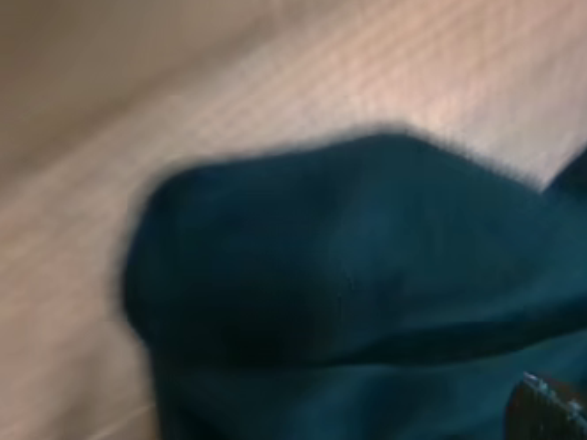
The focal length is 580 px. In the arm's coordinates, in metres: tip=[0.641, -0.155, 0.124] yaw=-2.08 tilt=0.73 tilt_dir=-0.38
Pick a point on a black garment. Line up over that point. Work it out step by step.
Black garment: pixel (359, 278)
Spot straight below the gripper: (274, 366)
Gap right in the picture ≈ 0.033 m
Gap up in the picture ≈ 0.032 m
Picture right, in the arm's axes = (cos(yaw), sin(yaw)) = (cos(-2.08), sin(-2.08)) = (-0.487, -0.873)
Picture up, in the arm's axes = (-sin(yaw), cos(yaw)) = (0.873, -0.487)
Move = gap right * picture right + gap up * picture up = 0.033 * (-0.487, -0.873) + 0.032 * (0.873, -0.487) = (0.012, -0.044) m
Target = tip + move = (0.641, -0.155) + (0.012, -0.044) = (0.653, -0.199) m
Length of the move = sqrt(0.012^2 + (-0.044)^2) = 0.046 m
Lined up before the move (within 0.02 m)? 0.046 >= 0.02, so no
